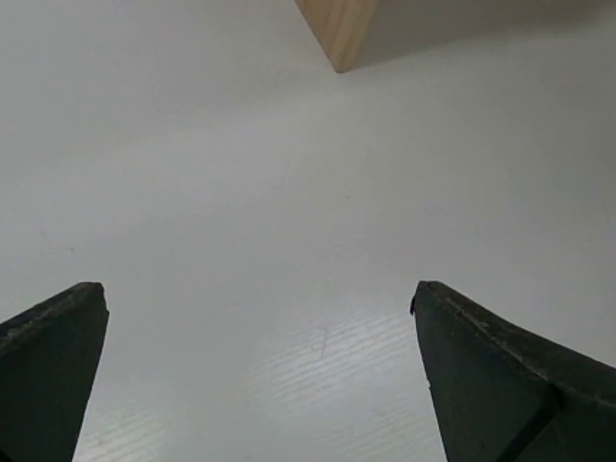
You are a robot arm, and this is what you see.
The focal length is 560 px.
A string stretched from the spot at (167,445) to the spot at (233,360) would measure 6.6 centimeters.
A string stretched from the spot at (366,101) to the spot at (239,418) would measure 28.3 centimeters.
A string stretched from the spot at (199,385) to the spot at (3,231) would measure 17.1 centimeters.
The spot at (366,101) appears at a camera distance of 49.1 centimeters.
The spot at (239,418) appears at a camera distance of 35.7 centimeters.
